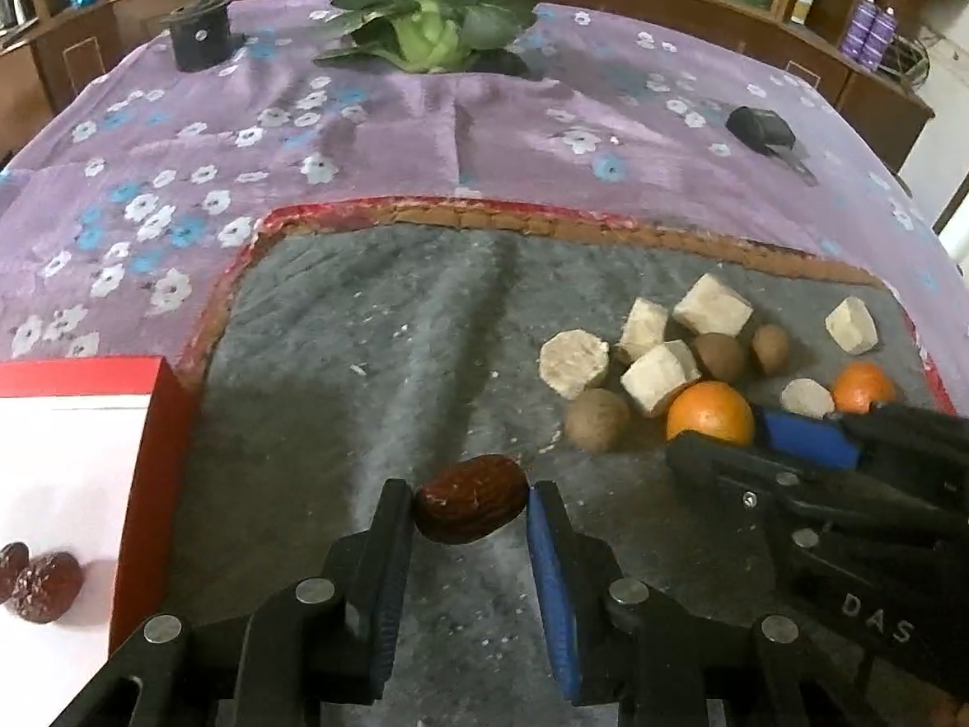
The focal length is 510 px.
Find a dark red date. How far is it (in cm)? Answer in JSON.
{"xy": [471, 511], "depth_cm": 11.2}
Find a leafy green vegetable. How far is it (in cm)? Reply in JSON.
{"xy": [428, 16], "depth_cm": 29.5}
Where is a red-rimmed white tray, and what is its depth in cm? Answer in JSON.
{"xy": [144, 466], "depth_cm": 12.3}
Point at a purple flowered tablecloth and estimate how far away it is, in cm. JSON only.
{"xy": [391, 143], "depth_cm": 27.7}
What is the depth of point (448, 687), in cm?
12.3
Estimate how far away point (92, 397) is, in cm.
15.8
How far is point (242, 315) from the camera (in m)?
0.191
